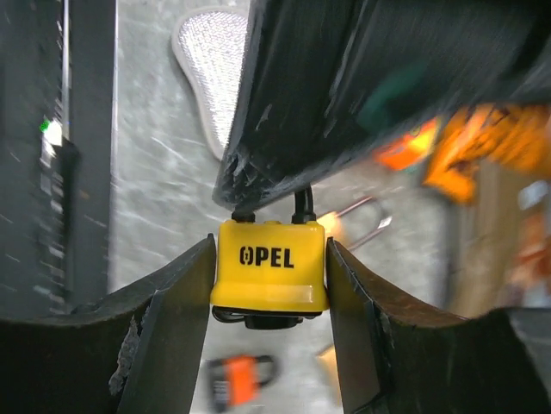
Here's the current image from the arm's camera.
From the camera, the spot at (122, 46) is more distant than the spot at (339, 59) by 222 millimeters.
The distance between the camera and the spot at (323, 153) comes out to 87 millimeters.
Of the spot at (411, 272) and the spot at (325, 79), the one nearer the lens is the spot at (325, 79).
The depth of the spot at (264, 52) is 82 millimeters.
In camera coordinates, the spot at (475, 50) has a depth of 71 millimeters.
